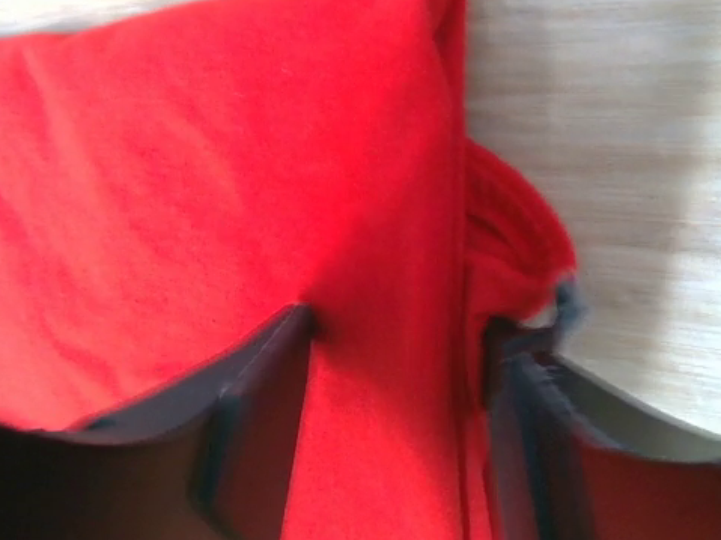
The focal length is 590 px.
<question>ok so the folded bright red t-shirt at (190,163) and the spot at (447,59), which one is further away from the camera in this shot
Answer in a sentence.</question>
<answer>Measured from the camera, the farther of the folded bright red t-shirt at (190,163) and the spot at (447,59) is the folded bright red t-shirt at (190,163).</answer>
<question>How far is the spot at (38,513) from where the picture was taken? Answer in a sentence.</question>
<answer>The spot at (38,513) is at a depth of 4.6 centimeters.</answer>
<question>Is the spot at (241,515) less than 20 centimeters away from where the picture was taken?</question>
<answer>Yep.</answer>
<question>depth of the spot at (80,48)
Answer in a sentence.</question>
<answer>The spot at (80,48) lies at roughly 16.7 centimeters from the camera.</answer>
<question>Give the depth of the spot at (202,536) relative to the camera. Answer in a sentence.</question>
<answer>The camera is separated from the spot at (202,536) by 7.1 centimeters.</answer>
